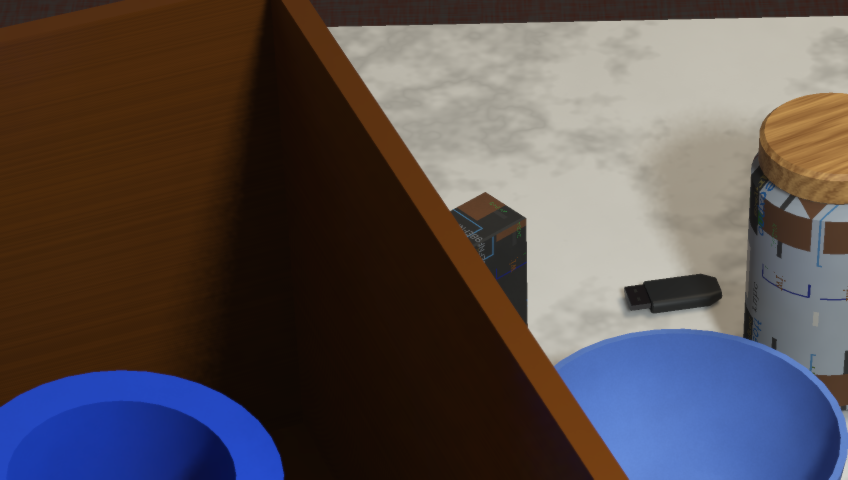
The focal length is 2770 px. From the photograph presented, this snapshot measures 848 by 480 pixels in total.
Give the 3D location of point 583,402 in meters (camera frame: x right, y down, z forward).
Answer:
(0.065, 0.066, 1.125)

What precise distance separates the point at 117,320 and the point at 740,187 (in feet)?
1.108

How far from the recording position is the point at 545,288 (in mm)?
1239

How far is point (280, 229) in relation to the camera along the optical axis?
1104mm

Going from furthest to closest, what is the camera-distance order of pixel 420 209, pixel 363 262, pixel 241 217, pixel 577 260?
1. pixel 577 260
2. pixel 241 217
3. pixel 363 262
4. pixel 420 209

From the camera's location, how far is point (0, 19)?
114.71 inches

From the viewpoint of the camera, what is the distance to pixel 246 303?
1119 millimetres

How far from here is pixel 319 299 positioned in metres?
1.083

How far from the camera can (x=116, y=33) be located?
1024mm

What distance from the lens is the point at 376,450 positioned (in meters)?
1.054

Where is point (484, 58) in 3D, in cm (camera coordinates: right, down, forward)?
(3.0, -9.1, 139.0)

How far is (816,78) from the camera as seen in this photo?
1.366 metres

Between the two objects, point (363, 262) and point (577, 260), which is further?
point (577, 260)

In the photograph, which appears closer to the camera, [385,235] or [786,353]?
[385,235]

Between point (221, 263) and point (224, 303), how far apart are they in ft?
0.066

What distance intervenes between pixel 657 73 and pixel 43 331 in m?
0.407

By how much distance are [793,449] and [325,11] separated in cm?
184.0
